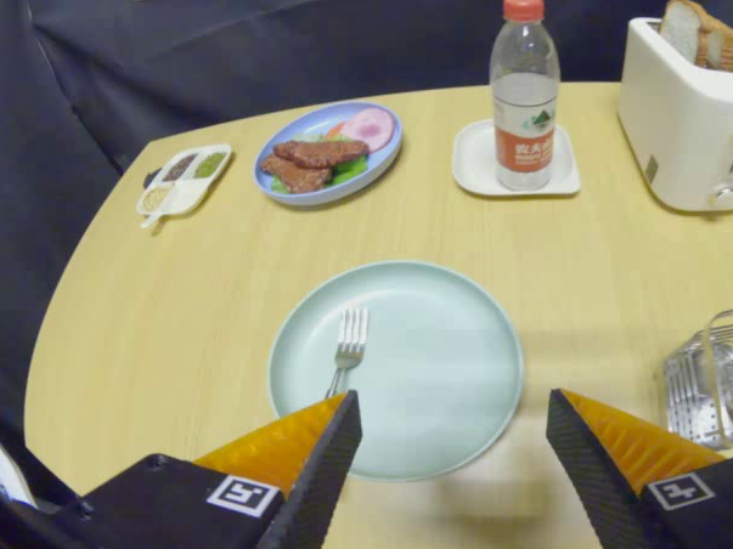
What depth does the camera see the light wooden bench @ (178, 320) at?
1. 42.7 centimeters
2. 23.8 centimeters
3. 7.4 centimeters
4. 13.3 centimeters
1.
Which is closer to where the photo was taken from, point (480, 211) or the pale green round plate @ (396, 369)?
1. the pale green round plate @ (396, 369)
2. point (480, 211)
1.
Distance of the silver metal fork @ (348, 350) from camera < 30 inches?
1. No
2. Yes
2.
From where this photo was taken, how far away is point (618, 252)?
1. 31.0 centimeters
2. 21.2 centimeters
1.
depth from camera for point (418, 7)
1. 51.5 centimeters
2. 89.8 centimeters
1.
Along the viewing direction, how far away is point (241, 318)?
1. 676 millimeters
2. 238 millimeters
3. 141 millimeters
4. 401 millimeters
4.
